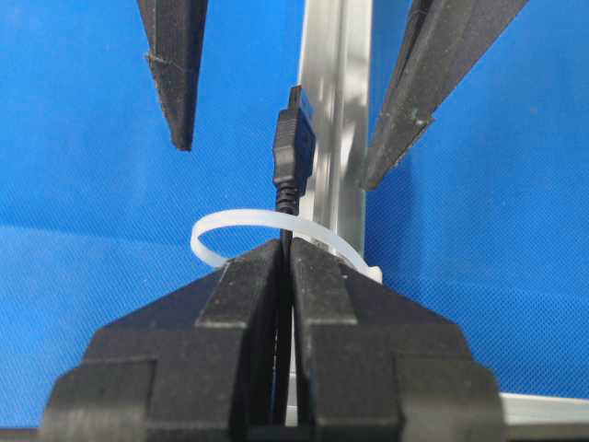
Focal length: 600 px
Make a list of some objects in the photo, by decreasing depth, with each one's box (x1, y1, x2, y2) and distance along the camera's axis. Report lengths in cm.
- metal rail: [299, 0, 373, 254]; 25.2 cm
- white zip tie: [191, 209, 382, 284]; 15.7 cm

